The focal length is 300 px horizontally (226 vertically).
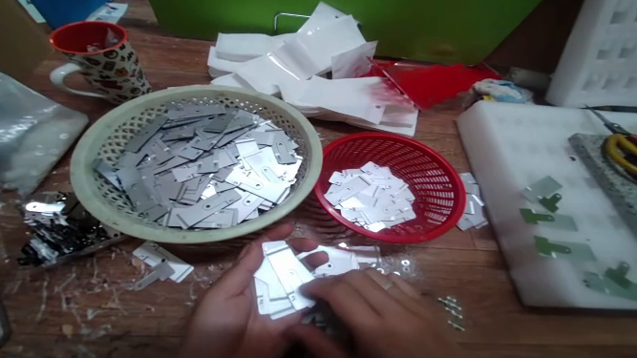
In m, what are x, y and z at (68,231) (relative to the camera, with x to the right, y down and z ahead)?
(-0.242, 0.067, 0.290)

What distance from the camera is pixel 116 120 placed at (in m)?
0.298

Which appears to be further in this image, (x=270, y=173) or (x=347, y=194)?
(x=347, y=194)

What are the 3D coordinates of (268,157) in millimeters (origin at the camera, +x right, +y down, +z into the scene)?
(-55, -33, 327)

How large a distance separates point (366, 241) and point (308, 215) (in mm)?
77

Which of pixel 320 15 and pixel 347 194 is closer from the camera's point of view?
pixel 347 194

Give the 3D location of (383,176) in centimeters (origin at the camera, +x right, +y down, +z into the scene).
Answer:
(8.4, -0.6, 39.9)

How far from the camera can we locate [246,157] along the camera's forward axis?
1.054 feet

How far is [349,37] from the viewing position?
0.449m

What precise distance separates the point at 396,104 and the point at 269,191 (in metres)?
0.258

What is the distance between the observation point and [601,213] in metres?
0.368

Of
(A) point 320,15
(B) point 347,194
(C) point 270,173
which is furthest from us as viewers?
(A) point 320,15

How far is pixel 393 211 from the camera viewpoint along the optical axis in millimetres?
374

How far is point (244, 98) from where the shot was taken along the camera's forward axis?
345 mm

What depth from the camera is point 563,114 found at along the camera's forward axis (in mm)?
456

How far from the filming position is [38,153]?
1.075 ft

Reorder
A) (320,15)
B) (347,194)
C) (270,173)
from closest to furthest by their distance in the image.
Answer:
(270,173), (347,194), (320,15)

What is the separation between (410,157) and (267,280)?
252 mm

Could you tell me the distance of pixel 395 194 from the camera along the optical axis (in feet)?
1.274

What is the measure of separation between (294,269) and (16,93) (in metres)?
0.394

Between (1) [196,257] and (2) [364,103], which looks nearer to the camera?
(1) [196,257]

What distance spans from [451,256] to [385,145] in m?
0.187

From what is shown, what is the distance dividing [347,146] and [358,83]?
6.08 inches
